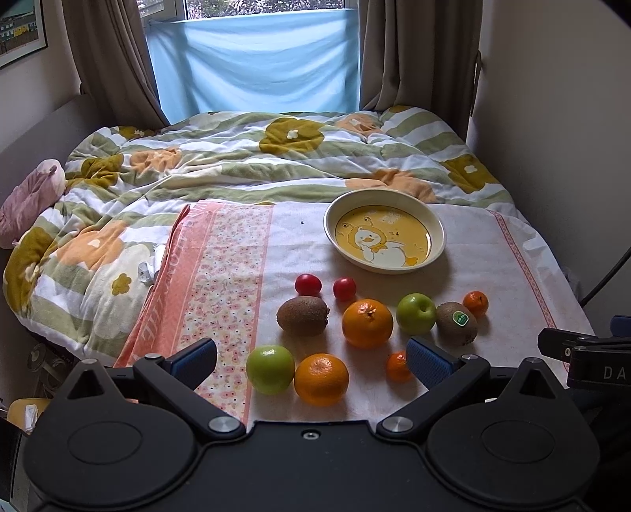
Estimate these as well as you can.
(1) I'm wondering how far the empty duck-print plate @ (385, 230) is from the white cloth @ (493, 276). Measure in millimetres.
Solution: 203
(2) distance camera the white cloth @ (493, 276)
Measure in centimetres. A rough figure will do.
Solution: 42
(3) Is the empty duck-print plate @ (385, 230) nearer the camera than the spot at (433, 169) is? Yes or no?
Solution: Yes
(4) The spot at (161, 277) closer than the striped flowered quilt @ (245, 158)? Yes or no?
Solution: Yes
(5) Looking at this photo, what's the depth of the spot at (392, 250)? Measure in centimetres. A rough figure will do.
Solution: 45
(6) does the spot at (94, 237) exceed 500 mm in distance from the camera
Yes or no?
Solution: Yes
